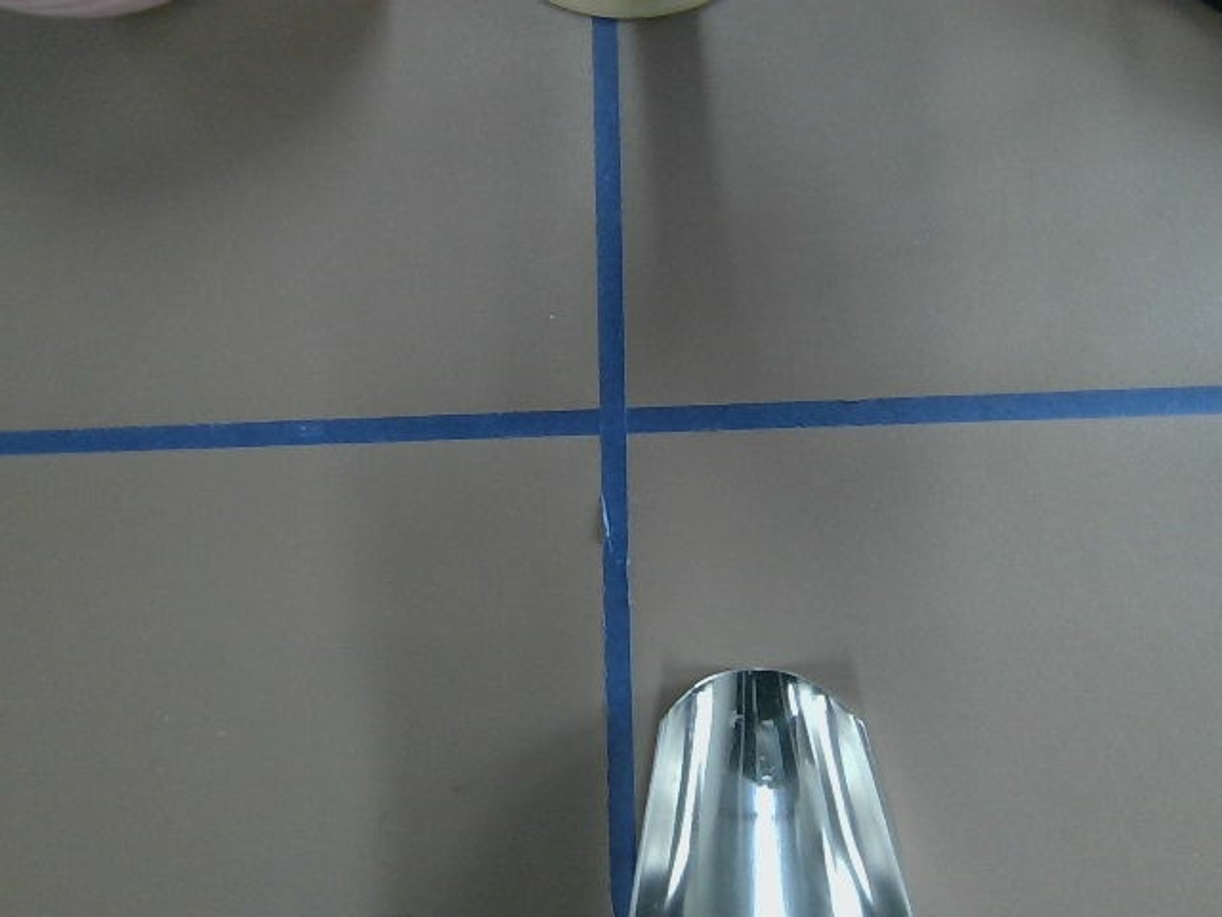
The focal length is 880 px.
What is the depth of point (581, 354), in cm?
34.1
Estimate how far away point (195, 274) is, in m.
0.359
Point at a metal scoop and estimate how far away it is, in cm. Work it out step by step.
Location: (766, 820)
Opposite edges: (650, 793), (879, 793)
Size in pixels = 879 - 650 = 229 px
True size ≈ 7.9 cm
Distance = focal length * true size / size in pixels = 880 * 7.9 / 229 = 30.4 cm
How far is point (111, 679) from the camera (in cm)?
35.4
